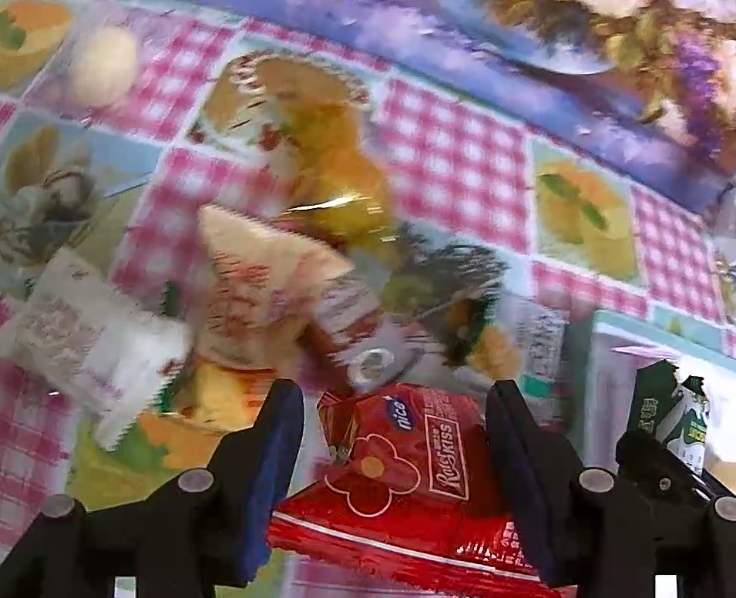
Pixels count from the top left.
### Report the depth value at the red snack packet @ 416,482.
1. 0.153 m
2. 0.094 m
2

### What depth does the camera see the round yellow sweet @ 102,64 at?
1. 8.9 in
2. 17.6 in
1

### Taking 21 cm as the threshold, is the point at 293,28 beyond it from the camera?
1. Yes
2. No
1

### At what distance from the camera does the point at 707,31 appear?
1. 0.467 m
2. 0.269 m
2

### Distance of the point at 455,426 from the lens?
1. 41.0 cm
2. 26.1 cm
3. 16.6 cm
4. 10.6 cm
4

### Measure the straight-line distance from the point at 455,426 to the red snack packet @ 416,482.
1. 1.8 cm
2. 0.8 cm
1

